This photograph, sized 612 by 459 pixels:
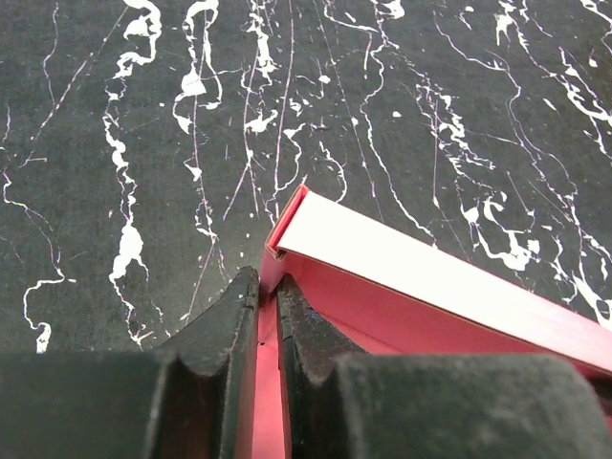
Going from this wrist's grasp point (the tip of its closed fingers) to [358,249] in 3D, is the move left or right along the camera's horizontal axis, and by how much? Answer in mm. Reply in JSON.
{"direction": "right", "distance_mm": 28}

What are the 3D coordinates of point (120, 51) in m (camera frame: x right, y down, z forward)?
(-0.113, -0.109, 0.245)

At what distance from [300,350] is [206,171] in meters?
0.154

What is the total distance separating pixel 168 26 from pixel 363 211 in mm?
176

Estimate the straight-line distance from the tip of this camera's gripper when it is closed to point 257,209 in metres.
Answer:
0.066

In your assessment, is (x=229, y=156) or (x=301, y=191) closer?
(x=301, y=191)

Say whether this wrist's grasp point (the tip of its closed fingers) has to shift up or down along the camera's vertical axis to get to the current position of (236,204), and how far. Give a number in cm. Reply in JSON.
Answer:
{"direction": "up", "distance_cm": 3.2}

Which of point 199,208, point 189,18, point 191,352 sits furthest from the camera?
point 189,18

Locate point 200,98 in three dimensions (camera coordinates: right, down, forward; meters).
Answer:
(-0.061, -0.076, 0.236)

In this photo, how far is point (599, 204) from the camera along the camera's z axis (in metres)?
0.238

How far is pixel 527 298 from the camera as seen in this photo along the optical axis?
4.47 inches

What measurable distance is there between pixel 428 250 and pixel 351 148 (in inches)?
4.99

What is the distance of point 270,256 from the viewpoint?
0.378ft

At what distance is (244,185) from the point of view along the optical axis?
212 millimetres

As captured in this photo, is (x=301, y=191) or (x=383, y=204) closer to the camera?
(x=301, y=191)

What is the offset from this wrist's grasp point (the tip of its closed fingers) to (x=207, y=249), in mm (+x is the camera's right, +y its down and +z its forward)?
(-33, -10, 45)

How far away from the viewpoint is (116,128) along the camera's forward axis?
218mm

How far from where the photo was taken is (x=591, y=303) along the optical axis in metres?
0.209

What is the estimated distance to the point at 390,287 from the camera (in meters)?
0.108

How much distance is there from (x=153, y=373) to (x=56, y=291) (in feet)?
0.570

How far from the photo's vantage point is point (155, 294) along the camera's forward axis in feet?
0.590

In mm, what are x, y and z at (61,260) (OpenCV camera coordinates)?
(-112, 14, 180)

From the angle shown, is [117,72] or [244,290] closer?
[244,290]

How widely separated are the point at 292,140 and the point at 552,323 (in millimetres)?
157

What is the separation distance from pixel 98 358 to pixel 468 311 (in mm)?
96

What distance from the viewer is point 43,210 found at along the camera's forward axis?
0.624 ft

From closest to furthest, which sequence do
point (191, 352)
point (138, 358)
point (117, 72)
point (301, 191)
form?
point (138, 358) → point (191, 352) → point (301, 191) → point (117, 72)
